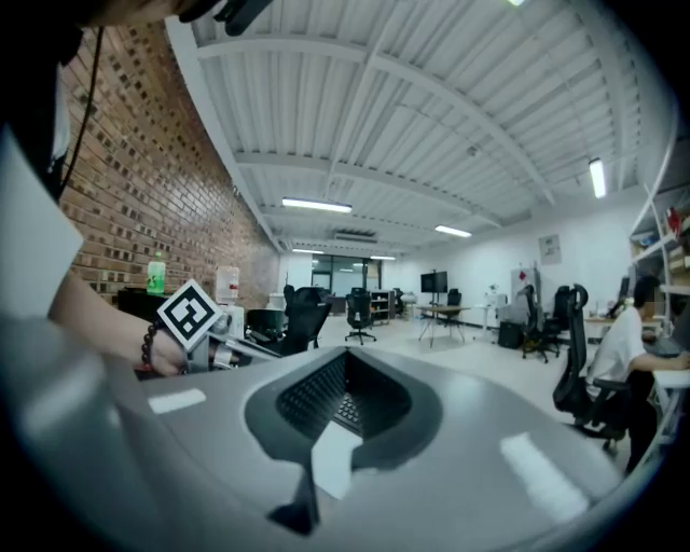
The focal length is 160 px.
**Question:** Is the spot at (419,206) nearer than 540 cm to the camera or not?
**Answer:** Yep

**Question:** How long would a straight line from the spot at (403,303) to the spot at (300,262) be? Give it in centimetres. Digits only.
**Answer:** 382

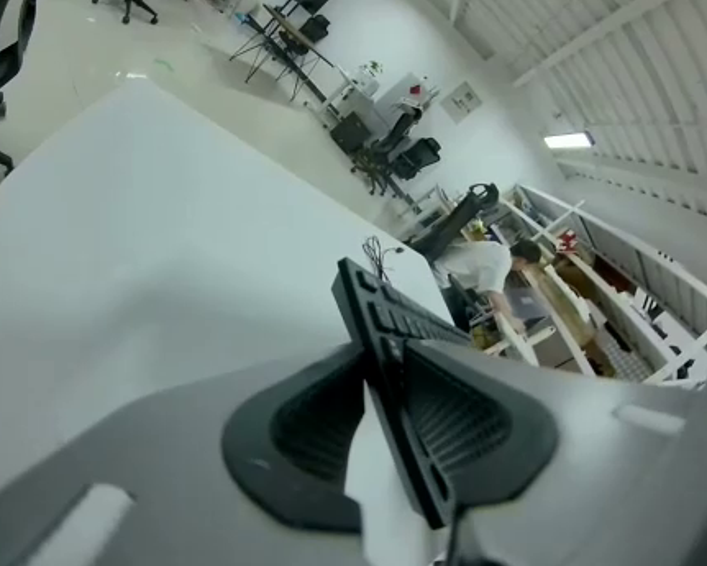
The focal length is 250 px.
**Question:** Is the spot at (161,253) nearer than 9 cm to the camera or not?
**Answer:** Nope

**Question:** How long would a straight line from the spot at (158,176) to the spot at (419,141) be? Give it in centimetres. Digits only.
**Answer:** 400

